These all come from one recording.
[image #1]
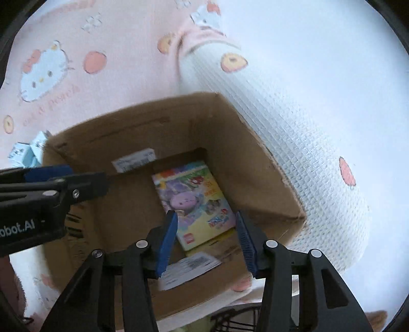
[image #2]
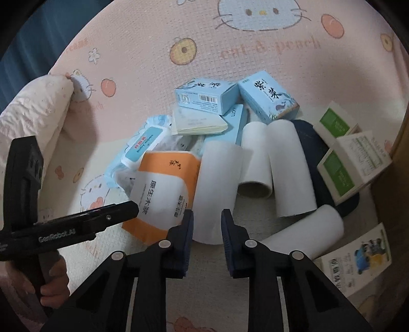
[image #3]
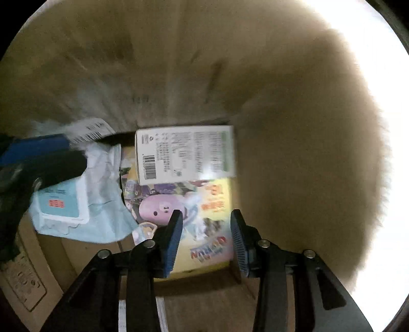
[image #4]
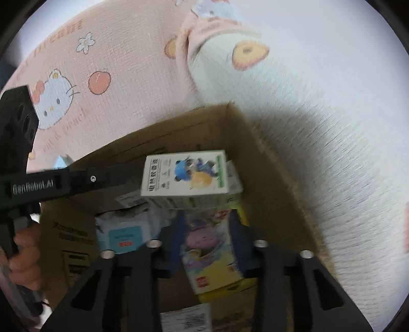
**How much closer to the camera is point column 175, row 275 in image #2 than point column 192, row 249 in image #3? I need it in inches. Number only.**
4.8

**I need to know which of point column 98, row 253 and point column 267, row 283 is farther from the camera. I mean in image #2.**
point column 98, row 253

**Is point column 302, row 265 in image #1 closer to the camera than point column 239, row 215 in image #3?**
Yes.

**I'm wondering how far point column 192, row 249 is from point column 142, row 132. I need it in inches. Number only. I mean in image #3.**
6.0

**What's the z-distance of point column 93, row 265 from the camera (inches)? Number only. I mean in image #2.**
7.3

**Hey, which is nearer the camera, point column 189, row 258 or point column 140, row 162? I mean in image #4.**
point column 140, row 162

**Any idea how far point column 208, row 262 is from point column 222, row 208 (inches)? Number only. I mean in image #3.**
3.3

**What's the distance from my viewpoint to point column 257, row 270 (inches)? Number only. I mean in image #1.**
2.5

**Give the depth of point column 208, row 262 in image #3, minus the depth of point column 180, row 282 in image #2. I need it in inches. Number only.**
1.1

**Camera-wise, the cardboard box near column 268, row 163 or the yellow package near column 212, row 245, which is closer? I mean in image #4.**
cardboard box

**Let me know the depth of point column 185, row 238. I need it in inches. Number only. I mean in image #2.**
3.3

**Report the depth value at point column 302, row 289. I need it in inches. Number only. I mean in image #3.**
1.8

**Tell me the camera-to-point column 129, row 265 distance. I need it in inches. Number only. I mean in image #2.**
2.4

